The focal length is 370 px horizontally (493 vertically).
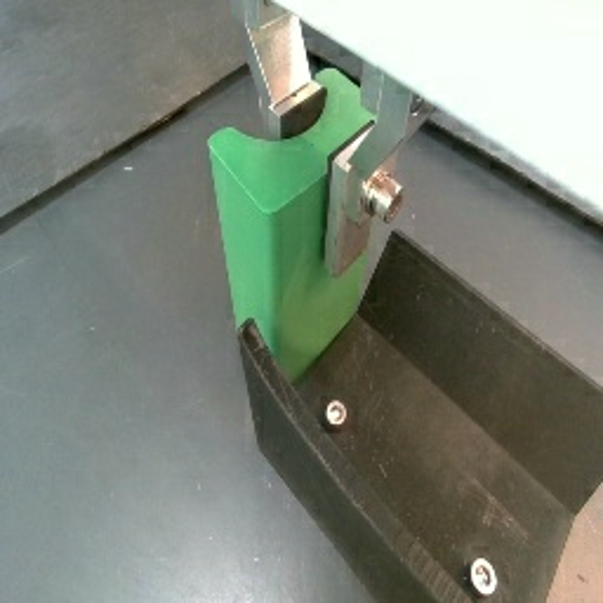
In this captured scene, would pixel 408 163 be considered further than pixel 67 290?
Yes

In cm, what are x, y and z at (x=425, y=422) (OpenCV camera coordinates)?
(6.3, 4.3, 17.7)

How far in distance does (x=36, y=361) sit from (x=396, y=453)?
19.6cm

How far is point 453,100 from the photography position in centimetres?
6.9

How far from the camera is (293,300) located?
0.161 meters

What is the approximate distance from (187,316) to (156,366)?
0.092 feet

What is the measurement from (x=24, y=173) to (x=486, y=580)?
1.056 ft

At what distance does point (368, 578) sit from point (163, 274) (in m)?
0.171

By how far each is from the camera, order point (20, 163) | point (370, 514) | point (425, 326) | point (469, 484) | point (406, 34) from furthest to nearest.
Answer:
point (20, 163) → point (425, 326) → point (469, 484) → point (370, 514) → point (406, 34)

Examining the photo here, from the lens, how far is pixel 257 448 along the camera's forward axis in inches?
7.10

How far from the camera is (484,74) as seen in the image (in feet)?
0.205

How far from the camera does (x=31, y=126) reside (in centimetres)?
25.4

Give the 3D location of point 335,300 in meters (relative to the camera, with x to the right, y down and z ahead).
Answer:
(0.022, -0.002, 0.193)

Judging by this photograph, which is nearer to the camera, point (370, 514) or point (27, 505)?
point (370, 514)

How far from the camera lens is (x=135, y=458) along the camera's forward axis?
0.586 feet

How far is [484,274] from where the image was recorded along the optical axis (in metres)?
0.229

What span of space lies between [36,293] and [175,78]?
169mm

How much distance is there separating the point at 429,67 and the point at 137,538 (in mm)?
173

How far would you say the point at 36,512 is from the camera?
0.167 m

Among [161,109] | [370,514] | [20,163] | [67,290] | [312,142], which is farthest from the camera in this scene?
[161,109]

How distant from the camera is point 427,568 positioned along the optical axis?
104 millimetres

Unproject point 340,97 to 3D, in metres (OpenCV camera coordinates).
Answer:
(0.019, -0.064, 0.152)

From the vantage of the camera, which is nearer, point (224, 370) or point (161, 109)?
point (224, 370)
